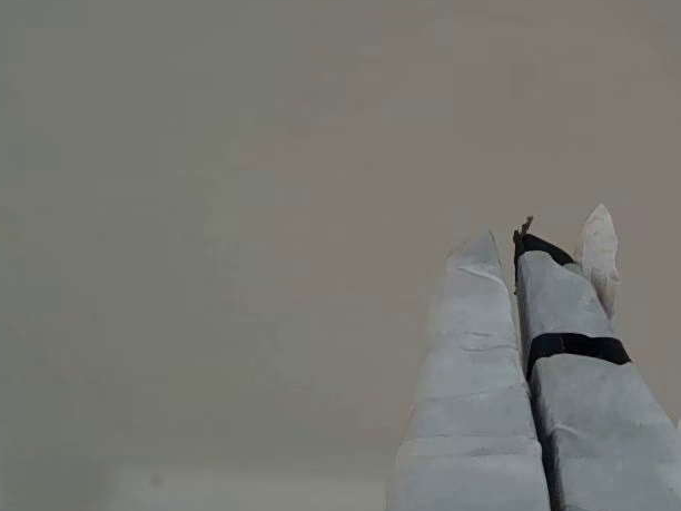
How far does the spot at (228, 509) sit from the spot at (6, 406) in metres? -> approximately 0.072 meters
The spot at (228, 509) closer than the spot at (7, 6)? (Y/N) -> Y
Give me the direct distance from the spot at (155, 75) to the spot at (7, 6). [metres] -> approximately 0.062 meters
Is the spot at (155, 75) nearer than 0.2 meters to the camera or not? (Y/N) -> N
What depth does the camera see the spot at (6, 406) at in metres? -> approximately 0.222 meters
